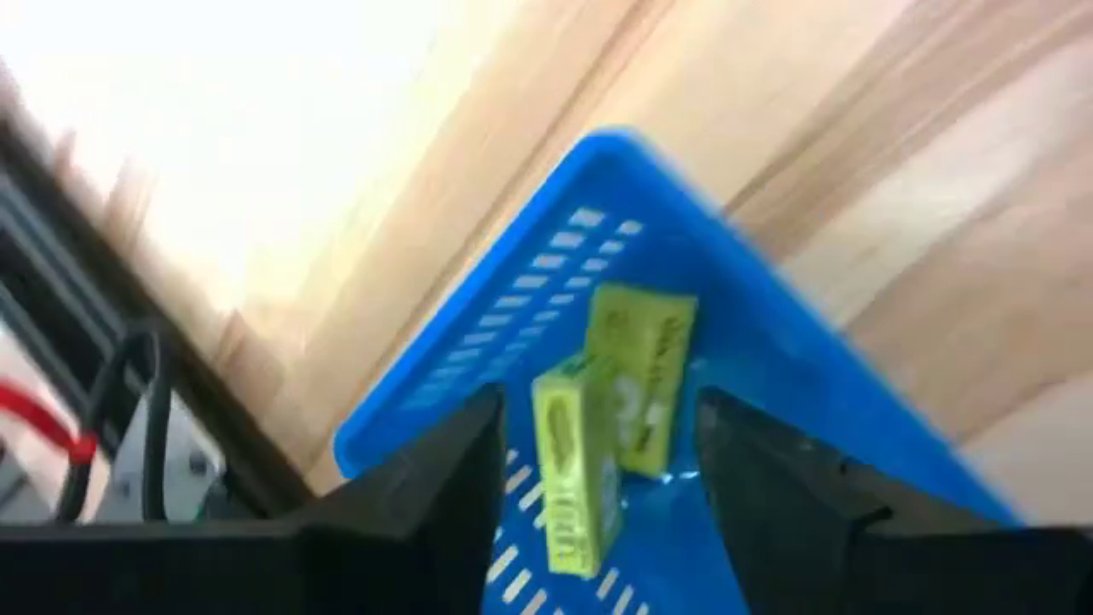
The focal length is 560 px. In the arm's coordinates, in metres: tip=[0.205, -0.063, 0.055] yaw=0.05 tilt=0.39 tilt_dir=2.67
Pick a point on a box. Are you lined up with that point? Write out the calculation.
Box: pixel (574, 417)
Spot straight below the gripper: (656, 341)
Offset right in the image: about -0.018 m
Offset up in the image: about -0.016 m
Image right, in the arm's axes = (cos(yaw), sin(yaw)) = (cos(0.05), sin(0.05)) = (0.999, 0.050)
Image up, in the arm's axes = (-sin(yaw), cos(yaw)) = (-0.050, 0.999)
Move = offset right * image right + offset up * image up = -0.018 * (0.999, 0.050) + (-0.016) * (-0.050, 0.999) = (-0.017, -0.017) m
Target = tip + move = (0.205, -0.063) + (-0.017, -0.017) = (0.188, -0.080) m
Length of the move = sqrt((-0.017)^2 + (-0.017)^2) = 0.024 m
Lined up (within 0.02 m)? 0.024 >= 0.02, so no
